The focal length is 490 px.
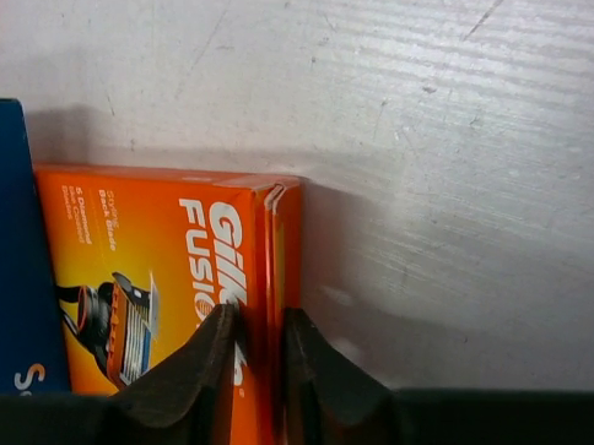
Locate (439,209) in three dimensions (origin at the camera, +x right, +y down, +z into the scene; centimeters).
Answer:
(3.7, -0.3, 13.0)

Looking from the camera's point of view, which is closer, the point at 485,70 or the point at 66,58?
the point at 485,70

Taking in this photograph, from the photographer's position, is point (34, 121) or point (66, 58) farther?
point (34, 121)

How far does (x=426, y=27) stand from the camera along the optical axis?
123 mm

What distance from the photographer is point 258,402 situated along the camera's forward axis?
14.1 cm

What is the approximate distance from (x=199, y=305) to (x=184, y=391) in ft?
0.240

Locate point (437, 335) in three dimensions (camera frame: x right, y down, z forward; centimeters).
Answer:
(3.9, 3.2, 13.6)

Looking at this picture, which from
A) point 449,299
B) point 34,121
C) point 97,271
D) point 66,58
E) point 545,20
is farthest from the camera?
point 34,121

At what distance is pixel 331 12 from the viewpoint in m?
0.136

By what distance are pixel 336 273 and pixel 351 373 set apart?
6.3cm

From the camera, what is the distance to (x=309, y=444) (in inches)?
2.47

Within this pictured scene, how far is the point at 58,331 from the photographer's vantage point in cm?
20.0

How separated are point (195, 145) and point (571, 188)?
0.380 feet

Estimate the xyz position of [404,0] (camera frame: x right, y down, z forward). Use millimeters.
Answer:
(27, -55, 125)

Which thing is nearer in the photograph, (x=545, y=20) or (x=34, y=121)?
(x=545, y=20)

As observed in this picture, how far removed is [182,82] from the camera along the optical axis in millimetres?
170

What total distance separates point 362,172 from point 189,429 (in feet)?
0.303

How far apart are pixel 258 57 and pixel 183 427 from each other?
119 millimetres

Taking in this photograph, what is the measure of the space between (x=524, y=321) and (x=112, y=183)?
0.131m

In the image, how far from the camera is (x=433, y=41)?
123 millimetres

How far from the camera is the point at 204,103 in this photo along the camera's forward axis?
16.7cm

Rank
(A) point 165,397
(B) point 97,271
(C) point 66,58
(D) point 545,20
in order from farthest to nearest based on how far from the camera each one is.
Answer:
(C) point 66,58 → (B) point 97,271 → (D) point 545,20 → (A) point 165,397

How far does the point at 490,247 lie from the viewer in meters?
0.125
